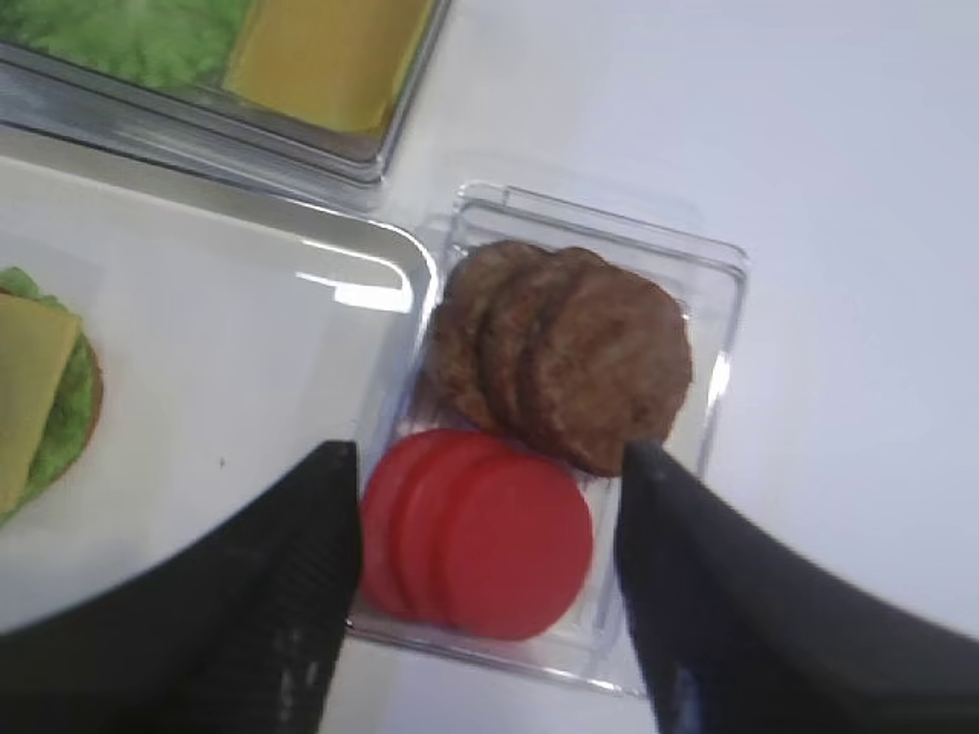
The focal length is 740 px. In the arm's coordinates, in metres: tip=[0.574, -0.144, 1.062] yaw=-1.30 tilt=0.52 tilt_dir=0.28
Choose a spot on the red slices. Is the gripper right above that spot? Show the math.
Red slices: at (482, 537)
Going straight down, the gripper lands at: (487, 468)
Offset right in the picture: about -0.001 m
Offset up in the picture: about -0.028 m
Picture right, in the arm's axes = (cos(yaw), sin(yaw)) = (cos(-1.30), sin(-1.30)) = (0.267, -0.964)
Picture up, in the arm's axes = (-sin(yaw), cos(yaw)) = (0.964, 0.267)
Move = offset right * picture right + offset up * picture up = -0.001 * (0.267, -0.964) + (-0.028) * (0.964, 0.267) = (-0.027, -0.007) m
Target = tip + move = (0.574, -0.144) + (-0.027, -0.007) = (0.547, -0.151) m
Distance to move = sqrt((-0.027)^2 + (-0.007)^2) = 0.028 m
Lined up (within 0.02 m)? 0.028 >= 0.02, so no
